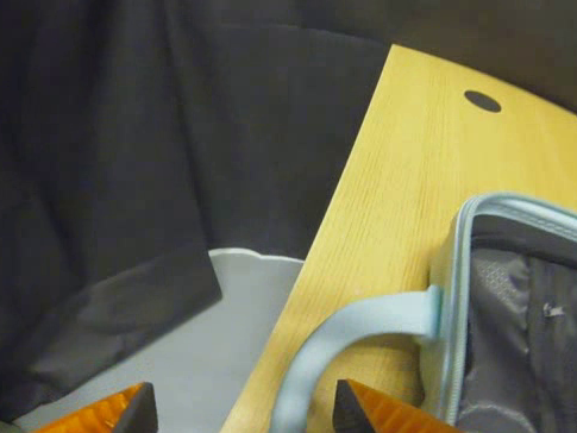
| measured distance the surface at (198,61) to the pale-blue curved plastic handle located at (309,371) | 58.3 cm |
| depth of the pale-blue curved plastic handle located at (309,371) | 15.3 cm |
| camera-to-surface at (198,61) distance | 57.4 cm |
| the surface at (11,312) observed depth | 46.6 cm |
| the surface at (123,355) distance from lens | 72.7 cm |
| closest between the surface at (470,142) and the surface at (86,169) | the surface at (470,142) |
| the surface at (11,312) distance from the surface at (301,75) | 65.2 cm |
